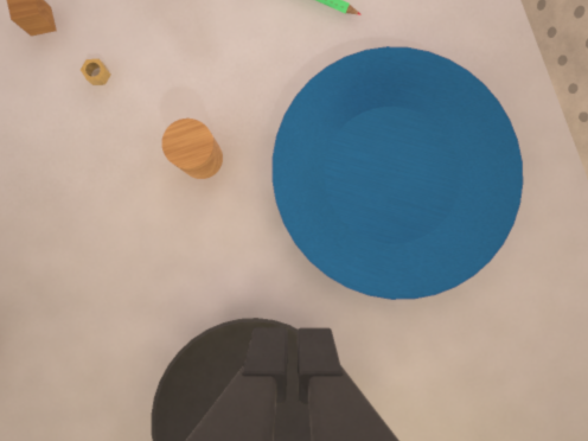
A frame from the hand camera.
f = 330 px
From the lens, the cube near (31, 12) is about 27.8 centimeters away.
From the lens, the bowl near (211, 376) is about 29.0 centimeters away.
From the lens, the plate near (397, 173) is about 30.8 centimeters away.
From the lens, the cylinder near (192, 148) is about 25.5 centimeters away.
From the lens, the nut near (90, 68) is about 29.7 centimeters away.
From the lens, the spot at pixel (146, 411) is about 28.9 centimeters away.
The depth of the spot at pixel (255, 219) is 30.3 centimeters.
